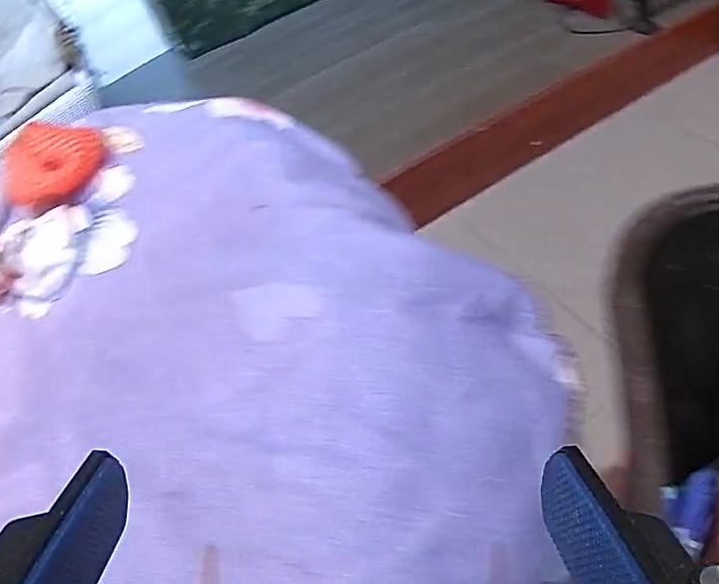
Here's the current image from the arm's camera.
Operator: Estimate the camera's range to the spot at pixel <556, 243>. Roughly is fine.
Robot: approx. 44 in
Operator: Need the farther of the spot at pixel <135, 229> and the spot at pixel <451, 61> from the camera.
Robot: the spot at pixel <451, 61>
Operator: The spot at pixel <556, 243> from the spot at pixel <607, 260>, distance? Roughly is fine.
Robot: approx. 4 in
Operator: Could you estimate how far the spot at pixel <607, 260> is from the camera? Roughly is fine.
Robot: approx. 41 in
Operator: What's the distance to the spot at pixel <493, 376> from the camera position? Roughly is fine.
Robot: approx. 9 in
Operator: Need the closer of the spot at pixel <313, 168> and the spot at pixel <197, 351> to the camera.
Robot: the spot at pixel <197, 351>
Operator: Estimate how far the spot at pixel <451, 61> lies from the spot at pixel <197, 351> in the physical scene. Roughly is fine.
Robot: approx. 54 in
